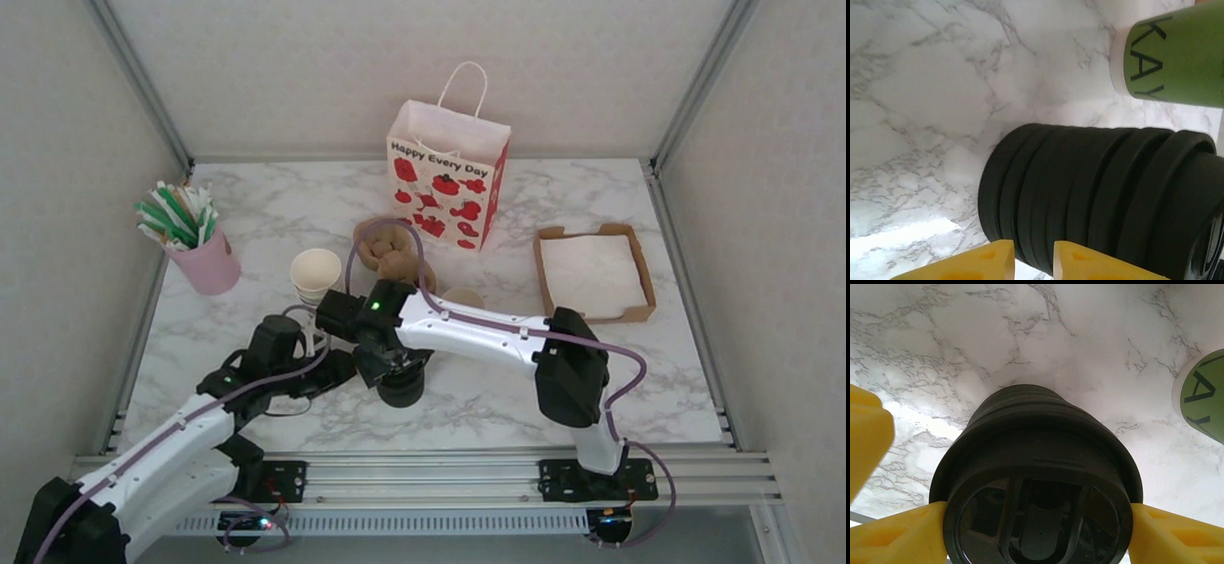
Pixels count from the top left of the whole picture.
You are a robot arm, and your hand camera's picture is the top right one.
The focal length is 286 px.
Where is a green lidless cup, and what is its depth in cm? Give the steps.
Position in the image: (1186, 54)
Edge pixels: (1188, 7), (1188, 104)
Apparent size = 104 - 7 = 97 px
Real size ≈ 6.8 cm
Distance from the camera = focal length · real size / apparent size = 286 · 6.8 / 97 = 20.0 cm
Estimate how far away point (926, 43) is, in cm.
12.8
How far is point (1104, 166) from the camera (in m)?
0.121
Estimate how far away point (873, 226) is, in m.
0.124
